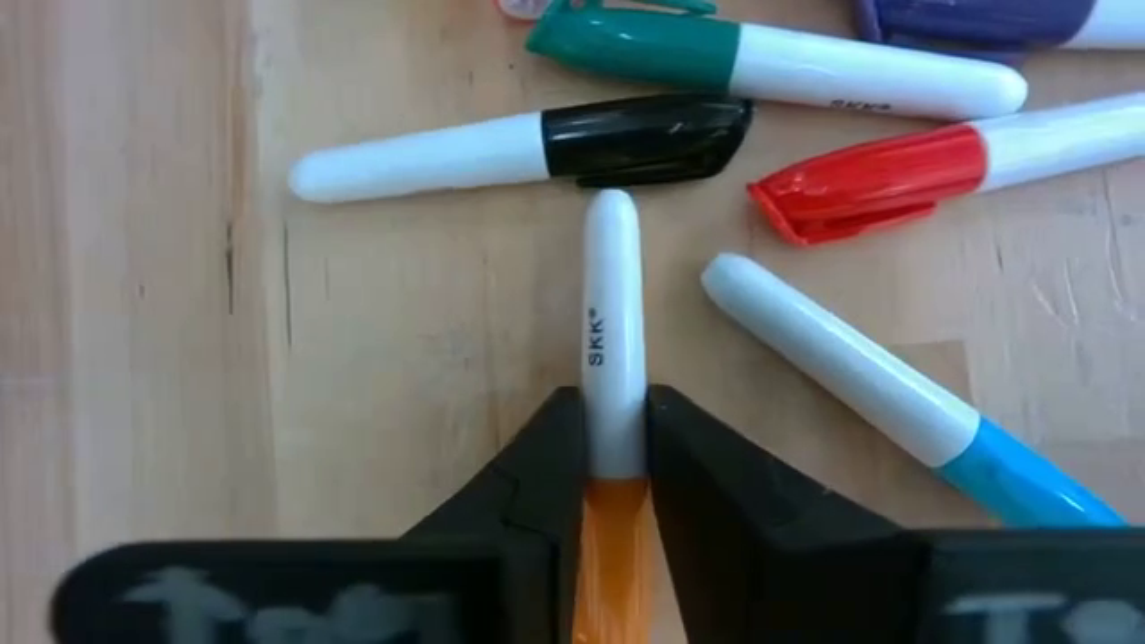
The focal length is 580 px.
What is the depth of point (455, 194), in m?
0.11
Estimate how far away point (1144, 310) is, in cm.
10.0
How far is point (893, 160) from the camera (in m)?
0.10
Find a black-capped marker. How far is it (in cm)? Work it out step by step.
Pixel: (535, 147)
Opposite edges: (289, 179), (747, 129)
Apparent span = sqrt((747 - 289)^2 + (179 - 129)^2) = 461 px
Physical span ≈ 8.5 cm
Depth = focal length * physical span / apparent span = 580 * 8.5 / 461 = 10.7 cm
